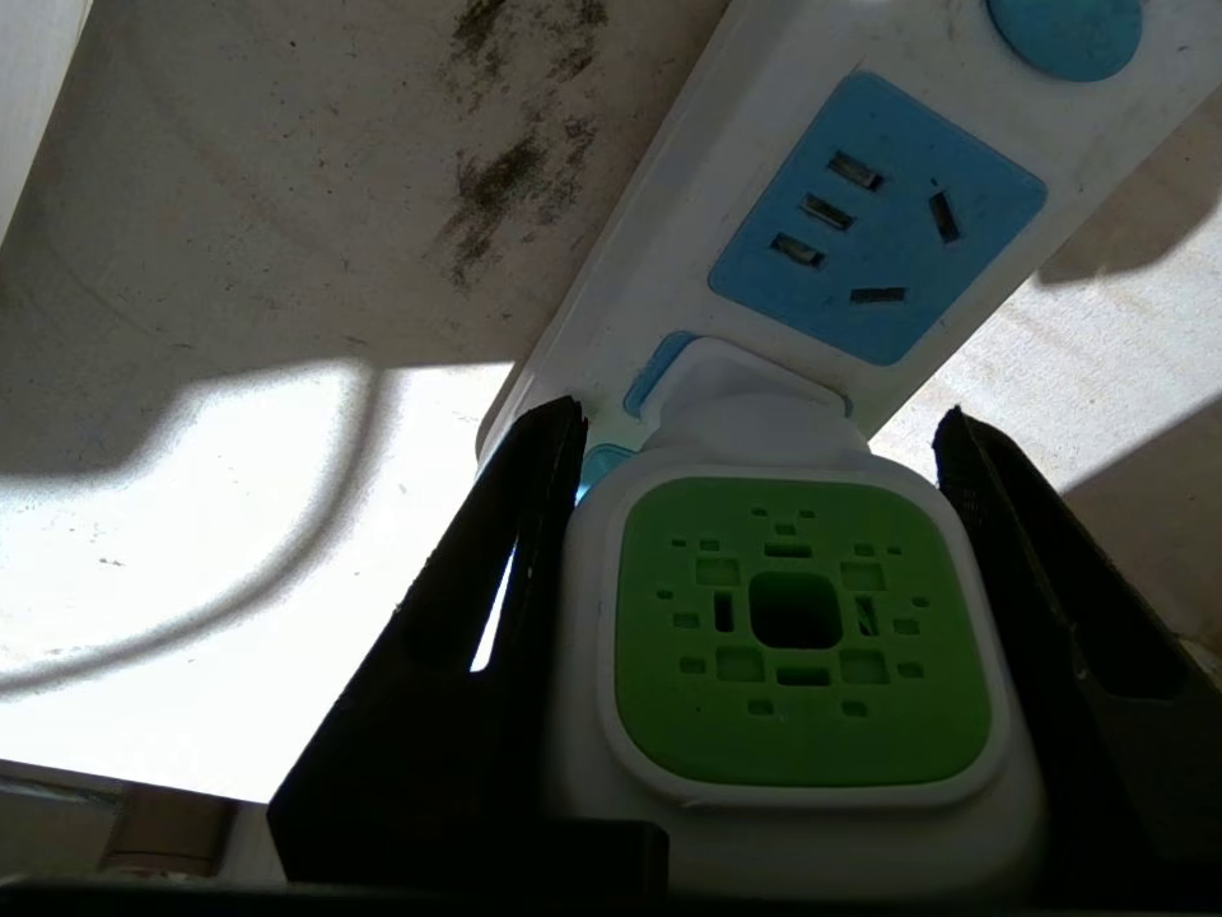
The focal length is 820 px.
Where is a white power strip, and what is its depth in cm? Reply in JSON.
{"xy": [1068, 129], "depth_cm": 11.0}
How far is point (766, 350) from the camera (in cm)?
12.7
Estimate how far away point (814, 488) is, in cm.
9.2
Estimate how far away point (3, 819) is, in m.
1.478
